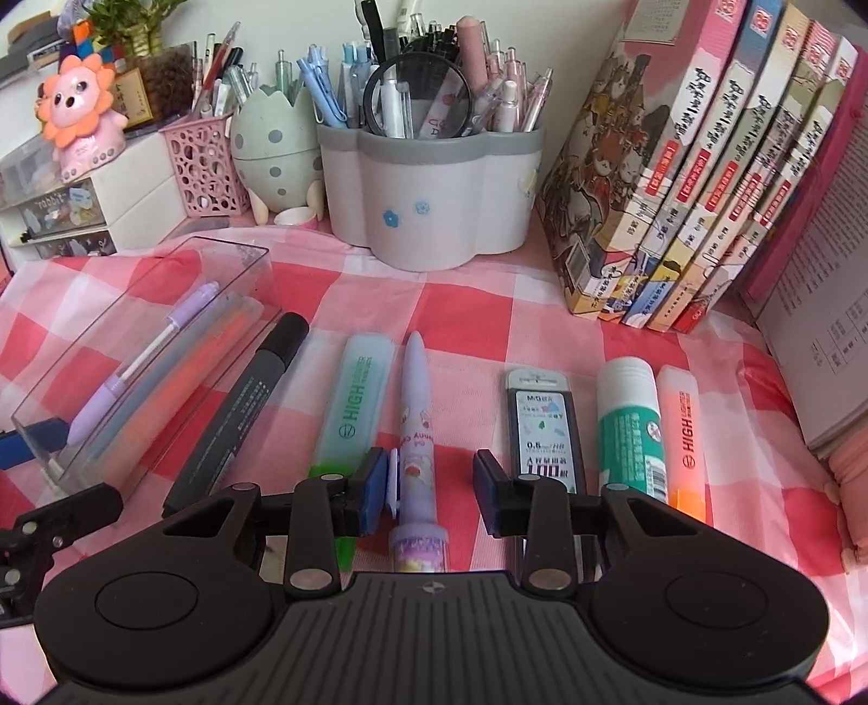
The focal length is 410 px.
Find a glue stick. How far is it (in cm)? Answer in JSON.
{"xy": [628, 410], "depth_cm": 15.6}
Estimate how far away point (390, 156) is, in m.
0.197
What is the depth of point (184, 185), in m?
0.298
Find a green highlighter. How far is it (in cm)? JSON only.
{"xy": [348, 436], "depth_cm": 16.2}
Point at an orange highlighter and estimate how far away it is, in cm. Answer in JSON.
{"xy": [676, 385], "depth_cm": 18.3}
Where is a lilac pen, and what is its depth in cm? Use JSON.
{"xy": [113, 388], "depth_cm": 16.8}
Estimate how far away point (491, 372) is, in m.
0.203
